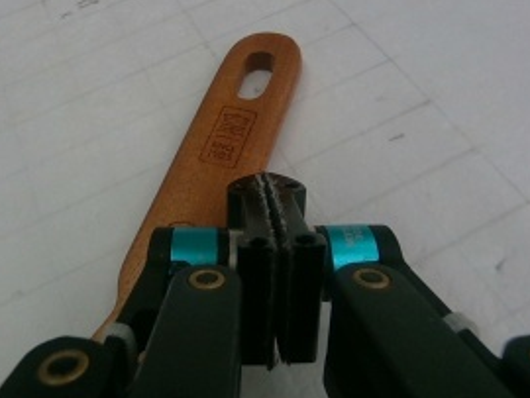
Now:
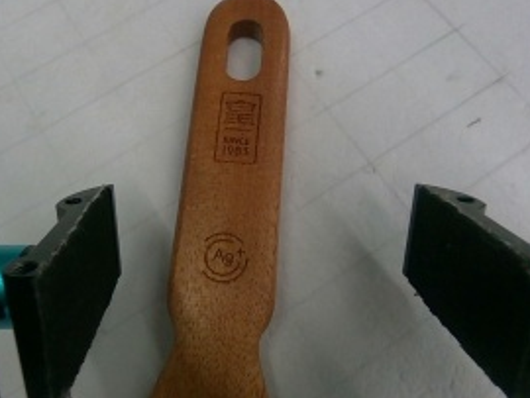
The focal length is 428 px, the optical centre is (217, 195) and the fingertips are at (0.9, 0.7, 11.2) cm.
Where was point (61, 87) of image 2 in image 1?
[39, 93]
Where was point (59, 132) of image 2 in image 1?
[28, 127]
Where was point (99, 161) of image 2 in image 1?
[53, 152]
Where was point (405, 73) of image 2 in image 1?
[337, 94]
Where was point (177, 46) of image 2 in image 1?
[140, 65]
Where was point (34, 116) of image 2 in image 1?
[11, 114]
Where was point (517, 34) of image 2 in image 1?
[449, 65]
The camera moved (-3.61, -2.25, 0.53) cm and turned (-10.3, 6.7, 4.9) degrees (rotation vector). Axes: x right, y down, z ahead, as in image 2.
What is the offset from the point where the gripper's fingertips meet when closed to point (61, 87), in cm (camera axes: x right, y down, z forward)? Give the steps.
In image 1: (39, 93)
Lens distortion: small
Without the rotation = (39, 93) rotated by (10.3, -6.7, -4.9) degrees = (-49, 18)
Shift in x = -49 - 61 = -110 px
Pixels from centre = -49 - 217 = -266 px
Depth = (focal length * move right - pixels from centre * move ahead) / shift = (428 * (-3.61) - (-266) * 0.53) / (-110) = (-1545.08 - (-140.98)) / (-110) = -1404.1 / (-110) = 12.8 cm
Right of the camera = (x - centre x) * depth / focal length = (61 - 217) * 12.8 / 428 = -4.7 cm
Down from the camera = (y - centre y) * depth / focal length = (87 - 195) * 12.8 / 428 = -3.2 cm
From the fingertips = (right, down, depth) - fingertips = (-4.7, -3.2, 12.8) - (0.9, 0.7, 11.2) = (-5.6, -3.9, 1.6) cm
Between the fingers? no
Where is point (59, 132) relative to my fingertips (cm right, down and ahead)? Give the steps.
In image 1: (28, 127)
Lens distortion: small
Without the rotation = (28, 127) rotated by (10.3, -6.7, -4.9) degrees = (-55, 59)
Shift in x = -55 - 59 = -114 px
Pixels from centre = -55 - 217 = -272 px
Depth = (focal length * move right - pixels from centre * move ahead) / shift = (428 * (-3.61) - (-272) * 0.53) / (-114) = (-1545.08 - (-144.16)) / (-114) = -1400.92 / (-114) = 12.3 cm
Right of the camera = (x - centre x) * depth / focal length = (59 - 217) * 12.3 / 428 = -4.5 cm
Down from the camera = (y - centre y) * depth / focal length = (132 - 195) * 12.3 / 428 = -1.8 cm
From the fingertips = (right, down, depth) - fingertips = (-4.5, -1.8, 12.3) - (0.9, 0.7, 11.2) = (-5.4, -2.5, 1.1) cm
Between the fingers? no
